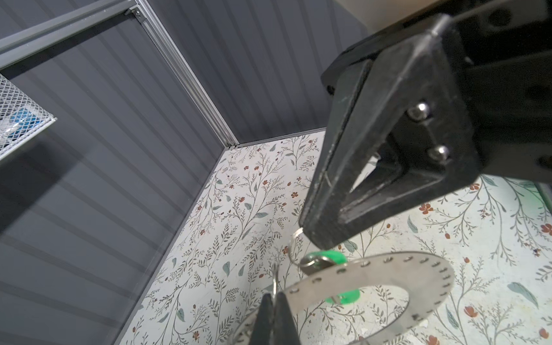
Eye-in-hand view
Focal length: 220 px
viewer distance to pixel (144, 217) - 55.3 cm.
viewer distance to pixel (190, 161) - 69.6 cm.
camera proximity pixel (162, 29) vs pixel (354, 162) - Pixel (354, 162).
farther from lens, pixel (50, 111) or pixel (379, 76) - Pixel (50, 111).
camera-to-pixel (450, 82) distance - 8.1 cm.
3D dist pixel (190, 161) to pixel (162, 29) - 35.0 cm.
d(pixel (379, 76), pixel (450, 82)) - 2.4 cm.
